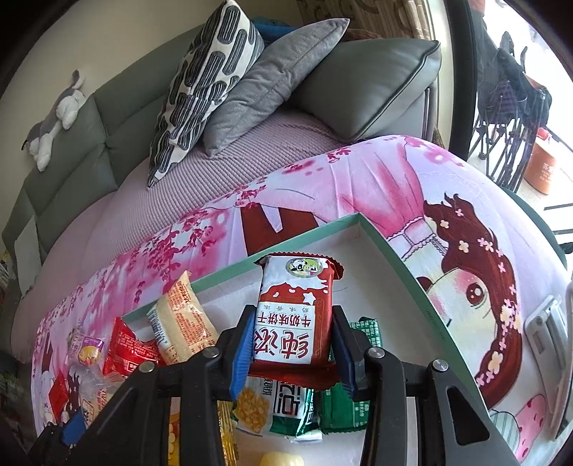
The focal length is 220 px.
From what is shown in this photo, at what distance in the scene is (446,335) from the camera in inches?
4.38

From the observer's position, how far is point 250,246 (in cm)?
23.5

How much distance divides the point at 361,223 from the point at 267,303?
0.12 m

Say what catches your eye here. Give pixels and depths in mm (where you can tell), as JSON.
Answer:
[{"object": "tray", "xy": [304, 237], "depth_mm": 192}, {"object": "stand", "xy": [548, 323]}]

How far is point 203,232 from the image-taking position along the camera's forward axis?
268 millimetres

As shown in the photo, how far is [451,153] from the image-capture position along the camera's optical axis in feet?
0.83

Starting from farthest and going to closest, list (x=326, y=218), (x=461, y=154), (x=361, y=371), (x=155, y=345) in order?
(x=461, y=154)
(x=326, y=218)
(x=155, y=345)
(x=361, y=371)

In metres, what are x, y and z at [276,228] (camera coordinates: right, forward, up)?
(-0.016, 0.240, 0.027)

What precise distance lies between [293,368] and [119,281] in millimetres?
325

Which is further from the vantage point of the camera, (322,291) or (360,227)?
(360,227)

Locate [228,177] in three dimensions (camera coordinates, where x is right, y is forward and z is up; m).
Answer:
(-0.102, 0.340, 0.125)

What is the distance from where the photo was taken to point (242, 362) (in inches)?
3.18

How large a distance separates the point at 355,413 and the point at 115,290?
35.4 cm

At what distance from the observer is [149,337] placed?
0.642ft

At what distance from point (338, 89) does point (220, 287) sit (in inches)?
15.08

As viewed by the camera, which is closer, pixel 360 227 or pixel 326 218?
pixel 360 227

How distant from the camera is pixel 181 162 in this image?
1.339 feet

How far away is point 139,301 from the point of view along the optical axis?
0.766ft
